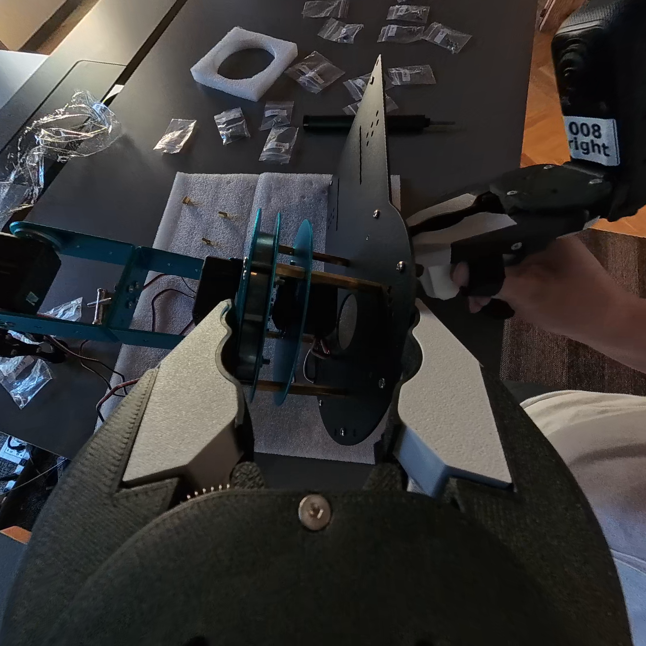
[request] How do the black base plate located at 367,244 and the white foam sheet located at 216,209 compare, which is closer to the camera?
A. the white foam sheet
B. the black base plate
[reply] B. the black base plate
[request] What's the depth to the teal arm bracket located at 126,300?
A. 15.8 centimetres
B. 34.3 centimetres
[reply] A. 15.8 centimetres
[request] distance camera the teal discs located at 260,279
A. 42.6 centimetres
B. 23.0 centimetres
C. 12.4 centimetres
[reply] C. 12.4 centimetres
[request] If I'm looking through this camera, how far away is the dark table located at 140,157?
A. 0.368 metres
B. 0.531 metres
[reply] A. 0.368 metres
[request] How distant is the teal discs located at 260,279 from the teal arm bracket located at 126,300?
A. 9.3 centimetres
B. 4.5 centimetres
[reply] A. 9.3 centimetres
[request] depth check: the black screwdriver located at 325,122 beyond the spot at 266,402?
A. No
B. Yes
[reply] B. Yes
